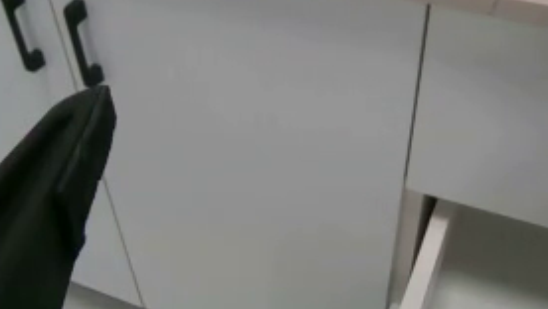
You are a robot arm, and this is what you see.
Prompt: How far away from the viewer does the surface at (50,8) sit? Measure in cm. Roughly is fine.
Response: 68 centimeters

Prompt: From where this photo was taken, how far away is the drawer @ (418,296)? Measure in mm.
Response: 601 millimeters

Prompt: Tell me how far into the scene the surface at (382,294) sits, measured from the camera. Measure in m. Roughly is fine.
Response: 0.77 meters

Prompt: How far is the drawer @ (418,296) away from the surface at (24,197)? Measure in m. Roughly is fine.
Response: 0.55 meters

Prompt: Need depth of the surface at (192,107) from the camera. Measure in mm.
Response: 694 millimeters

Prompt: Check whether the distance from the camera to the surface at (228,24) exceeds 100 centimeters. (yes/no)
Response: no

